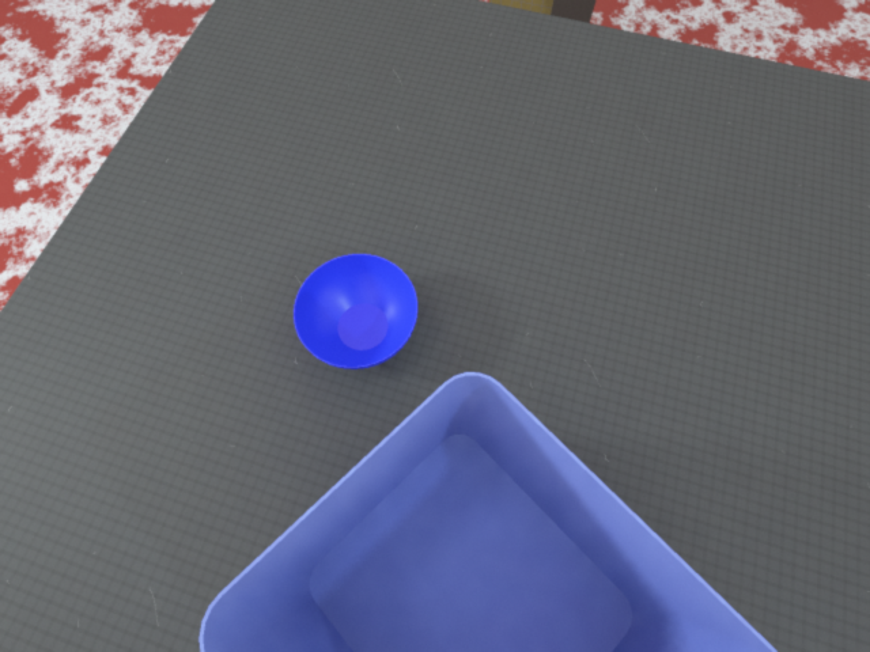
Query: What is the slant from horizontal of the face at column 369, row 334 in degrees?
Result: 0 deg
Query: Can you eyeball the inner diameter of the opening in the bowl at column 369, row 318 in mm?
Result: 140 mm
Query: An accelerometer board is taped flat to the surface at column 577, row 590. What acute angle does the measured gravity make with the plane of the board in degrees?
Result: 90 deg
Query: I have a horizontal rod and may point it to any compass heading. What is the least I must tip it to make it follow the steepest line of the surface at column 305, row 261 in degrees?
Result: 0 deg
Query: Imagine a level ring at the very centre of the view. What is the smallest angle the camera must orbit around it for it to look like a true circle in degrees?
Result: 21 deg
